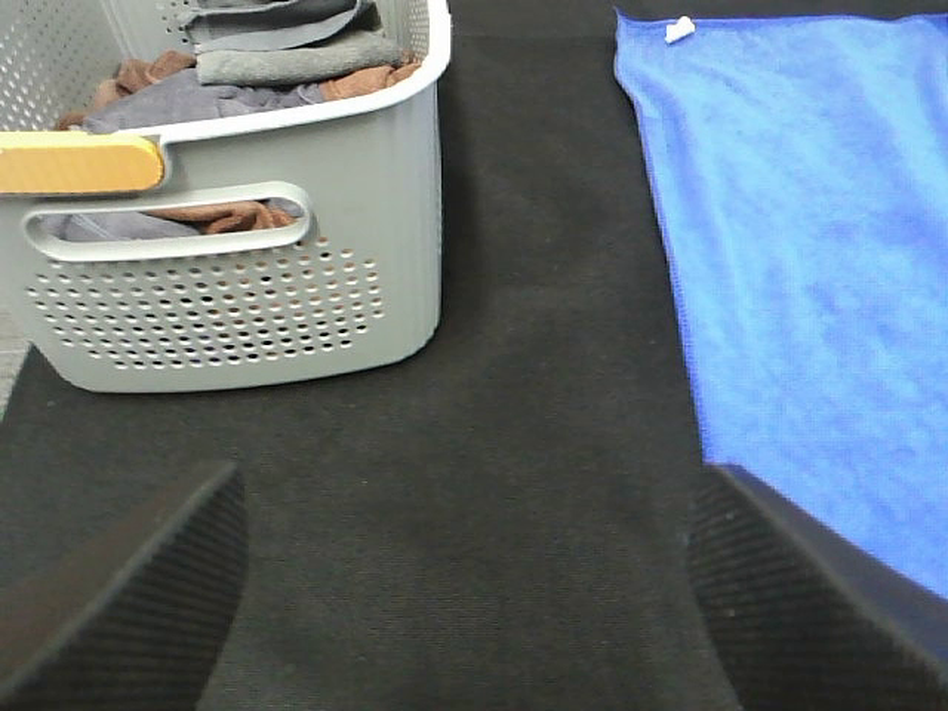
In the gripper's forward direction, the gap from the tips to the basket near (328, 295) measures 10.1 inches.
